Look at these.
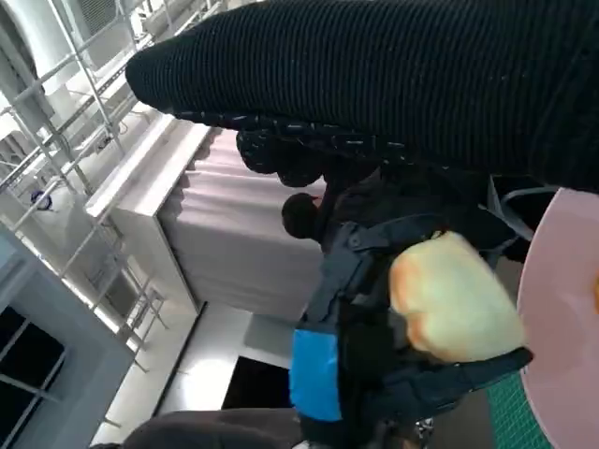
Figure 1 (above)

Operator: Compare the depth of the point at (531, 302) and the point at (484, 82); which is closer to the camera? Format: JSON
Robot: {"estimate": "point at (484, 82)"}
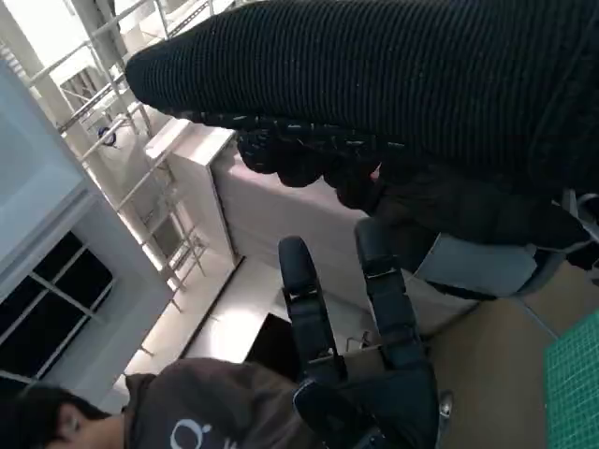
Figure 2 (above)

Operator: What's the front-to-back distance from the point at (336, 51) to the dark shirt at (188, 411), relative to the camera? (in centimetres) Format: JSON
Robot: {"estimate_cm": 47.7}
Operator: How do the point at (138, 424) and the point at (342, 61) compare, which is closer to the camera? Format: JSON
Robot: {"estimate": "point at (342, 61)"}
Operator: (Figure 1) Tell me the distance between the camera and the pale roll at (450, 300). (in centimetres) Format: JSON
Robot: {"estimate_cm": 14.8}
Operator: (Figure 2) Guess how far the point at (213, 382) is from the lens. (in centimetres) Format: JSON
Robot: {"estimate_cm": 56.2}
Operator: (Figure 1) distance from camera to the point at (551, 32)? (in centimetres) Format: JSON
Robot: {"estimate_cm": 7.3}
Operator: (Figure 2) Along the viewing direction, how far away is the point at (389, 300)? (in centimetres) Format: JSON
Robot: {"estimate_cm": 20.8}
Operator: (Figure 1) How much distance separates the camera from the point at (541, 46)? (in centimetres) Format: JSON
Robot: {"estimate_cm": 7.4}
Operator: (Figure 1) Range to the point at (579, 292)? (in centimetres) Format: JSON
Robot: {"estimate_cm": 25.9}
